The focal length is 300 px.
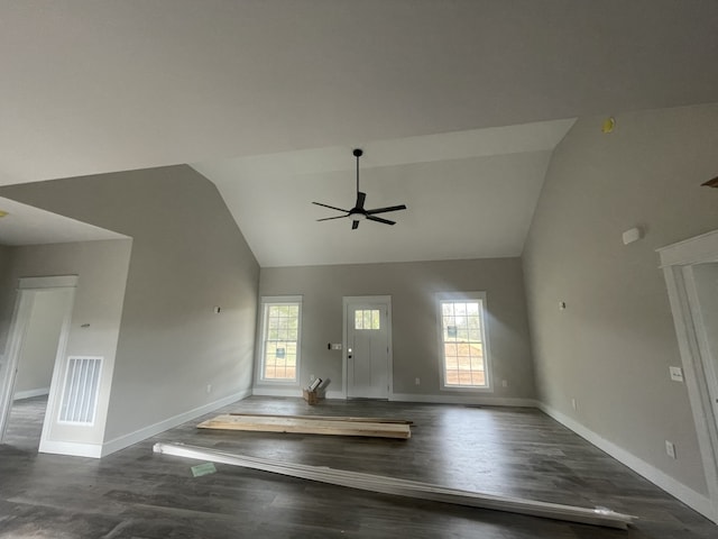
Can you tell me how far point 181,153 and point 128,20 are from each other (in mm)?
925

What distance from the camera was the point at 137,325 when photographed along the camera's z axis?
3.85 metres

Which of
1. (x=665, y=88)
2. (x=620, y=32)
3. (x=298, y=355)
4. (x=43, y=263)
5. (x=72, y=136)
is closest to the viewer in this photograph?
(x=620, y=32)

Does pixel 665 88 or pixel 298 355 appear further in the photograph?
pixel 298 355

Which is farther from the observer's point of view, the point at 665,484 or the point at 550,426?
the point at 550,426

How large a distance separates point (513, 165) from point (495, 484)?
4263 mm

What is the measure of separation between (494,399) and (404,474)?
3527 millimetres

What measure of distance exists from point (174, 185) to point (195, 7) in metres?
4.11

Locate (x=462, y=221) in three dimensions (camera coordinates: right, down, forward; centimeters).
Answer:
(195, -90, 564)

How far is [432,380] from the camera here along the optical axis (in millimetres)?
6074

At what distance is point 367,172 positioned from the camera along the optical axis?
16.2ft

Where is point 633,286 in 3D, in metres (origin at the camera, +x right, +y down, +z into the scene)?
(2.79, 0.18, 3.04)

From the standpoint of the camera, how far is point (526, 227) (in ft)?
18.5

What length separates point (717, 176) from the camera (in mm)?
2066

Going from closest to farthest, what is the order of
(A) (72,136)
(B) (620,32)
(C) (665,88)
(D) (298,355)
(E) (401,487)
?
(B) (620,32) → (C) (665,88) → (A) (72,136) → (E) (401,487) → (D) (298,355)

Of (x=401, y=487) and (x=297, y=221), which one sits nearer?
(x=401, y=487)

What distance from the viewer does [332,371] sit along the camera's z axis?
652 centimetres

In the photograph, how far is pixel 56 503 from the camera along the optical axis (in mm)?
2514

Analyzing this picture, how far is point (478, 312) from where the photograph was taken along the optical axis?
618 centimetres

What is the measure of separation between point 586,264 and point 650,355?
1.32 meters

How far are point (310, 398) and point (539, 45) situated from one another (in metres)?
6.05

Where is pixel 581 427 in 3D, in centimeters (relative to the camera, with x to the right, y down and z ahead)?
(299, 212, 402)

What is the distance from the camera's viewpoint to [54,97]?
144 cm
